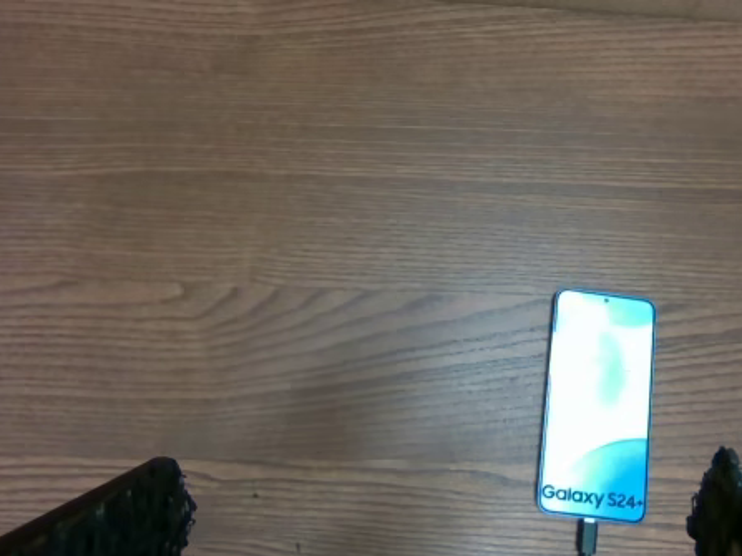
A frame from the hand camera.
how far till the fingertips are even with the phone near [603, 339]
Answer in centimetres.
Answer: 27.0
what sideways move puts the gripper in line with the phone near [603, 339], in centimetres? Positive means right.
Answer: 11.1
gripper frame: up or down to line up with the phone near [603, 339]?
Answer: down
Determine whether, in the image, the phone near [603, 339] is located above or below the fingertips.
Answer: above
